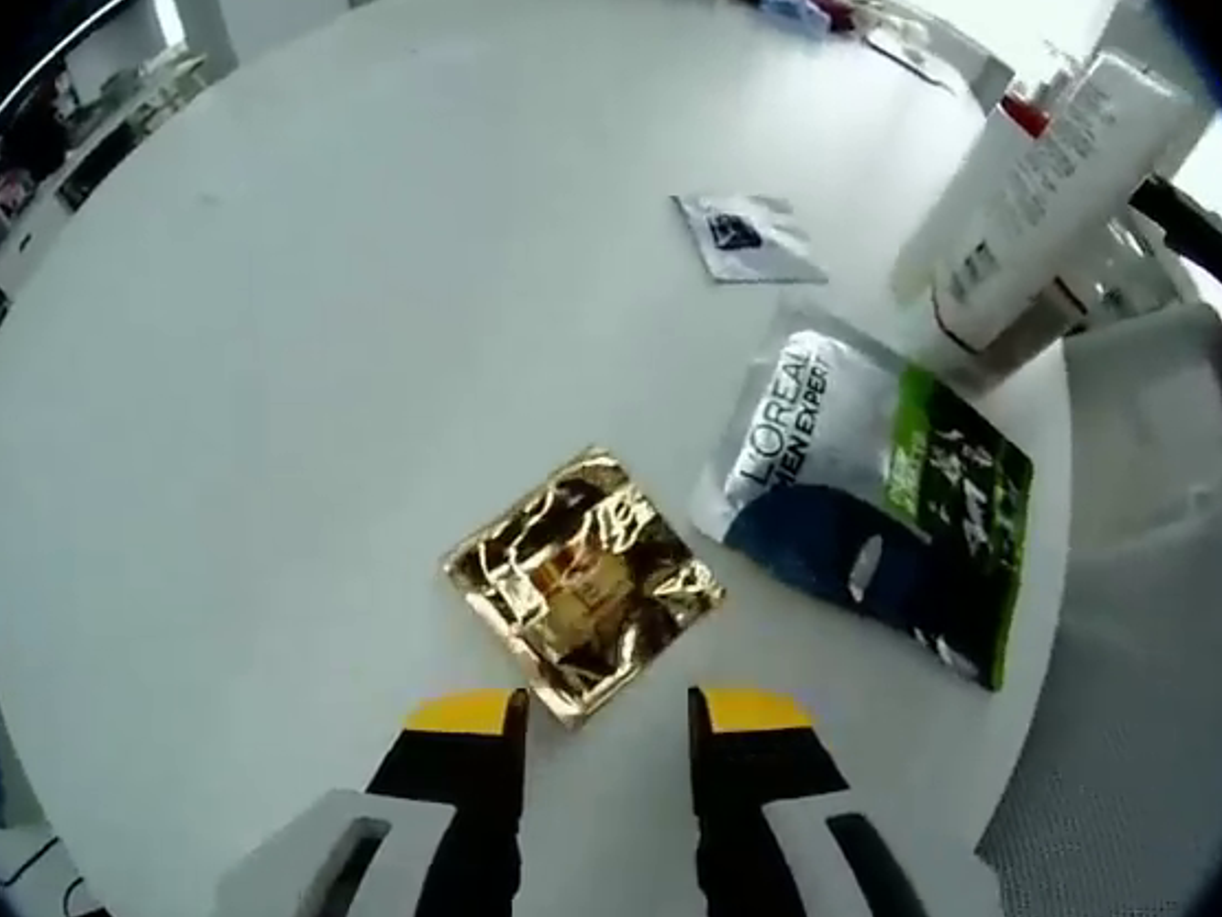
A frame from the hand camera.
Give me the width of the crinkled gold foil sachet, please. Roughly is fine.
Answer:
Approximately 63 millimetres
